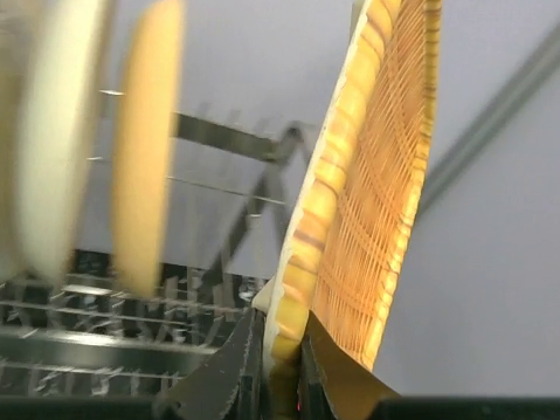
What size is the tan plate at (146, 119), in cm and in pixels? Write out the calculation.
Actual size ≈ 16.2 cm
Edge pixels: (130, 290), (156, 2)
Size in the image = √((156 − 130)² + (290 − 2)²) = 289 px
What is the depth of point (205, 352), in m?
0.28
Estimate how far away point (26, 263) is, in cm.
25.3
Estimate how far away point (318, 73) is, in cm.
53.7
